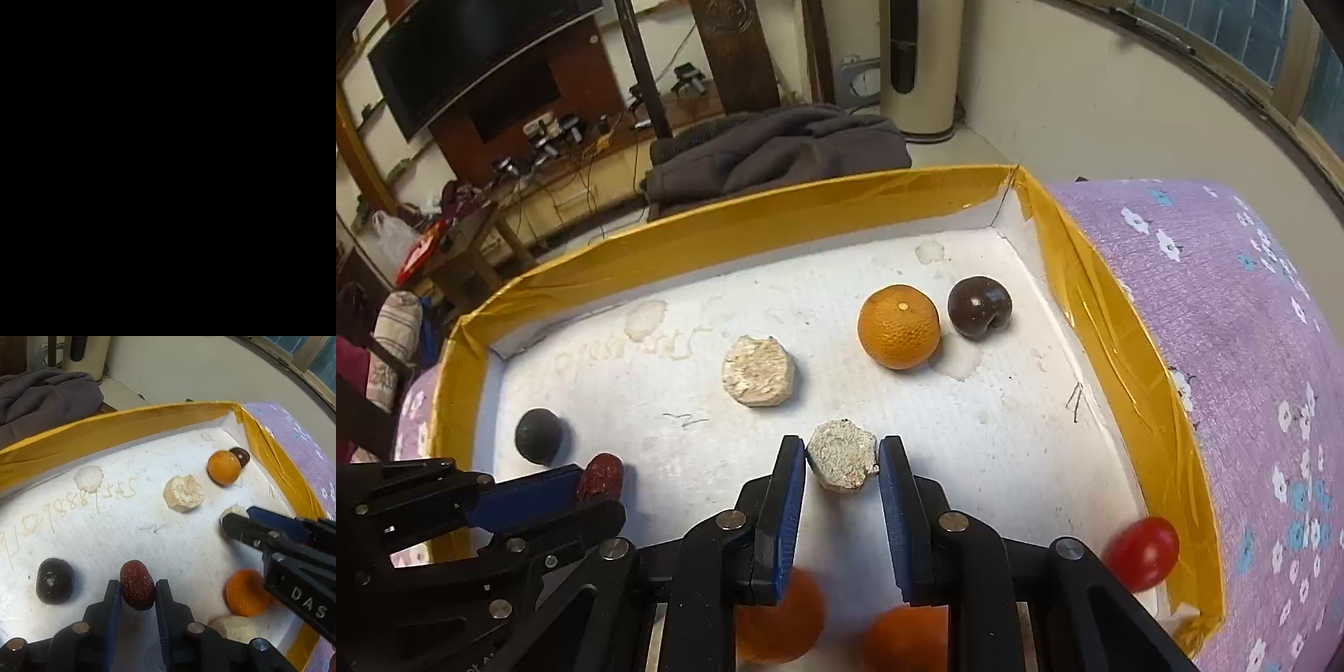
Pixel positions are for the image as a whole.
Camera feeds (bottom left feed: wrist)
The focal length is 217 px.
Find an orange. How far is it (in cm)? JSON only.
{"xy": [224, 468], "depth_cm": 17.3}
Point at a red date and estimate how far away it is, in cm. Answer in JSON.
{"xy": [137, 584], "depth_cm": 11.7}
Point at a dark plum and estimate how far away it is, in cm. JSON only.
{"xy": [55, 580], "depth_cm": 10.4}
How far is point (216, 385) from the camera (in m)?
1.041
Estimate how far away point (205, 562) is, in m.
0.154
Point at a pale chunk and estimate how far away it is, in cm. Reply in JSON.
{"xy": [183, 497], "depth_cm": 15.5}
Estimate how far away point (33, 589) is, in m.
0.115
